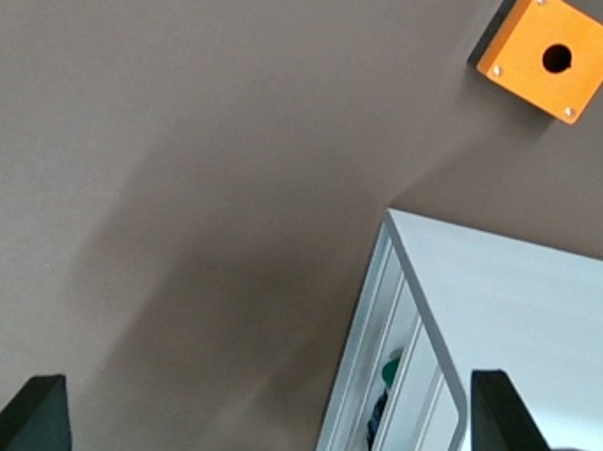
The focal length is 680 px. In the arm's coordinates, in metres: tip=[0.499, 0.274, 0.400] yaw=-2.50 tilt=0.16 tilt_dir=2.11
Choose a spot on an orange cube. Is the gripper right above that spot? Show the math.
Orange cube: at (552, 55)
Going straight down, the gripper lands at: (303, 77)
Error right in the picture ≈ 0.182 m
Error up in the picture ≈ 0.024 m
Picture right, in the arm's axes = (cos(yaw), sin(yaw)) = (cos(-2.50), sin(-2.50)) = (-0.801, -0.598)
Picture up, in the arm's axes = (-sin(yaw), cos(yaw)) = (0.598, -0.801)
Move = error right · picture right + error up · picture up = 0.182 · (-0.801, -0.598) + 0.024 · (0.598, -0.801) = (-0.131, -0.128) m
Target = tip + move = (0.499, 0.274) + (-0.131, -0.128) = (0.368, 0.146) m
Distance to move = √((-0.131)² + (-0.128)²) = 0.183 m
Lined up (within 0.02 m)? 0.183 ≥ 0.02, so no
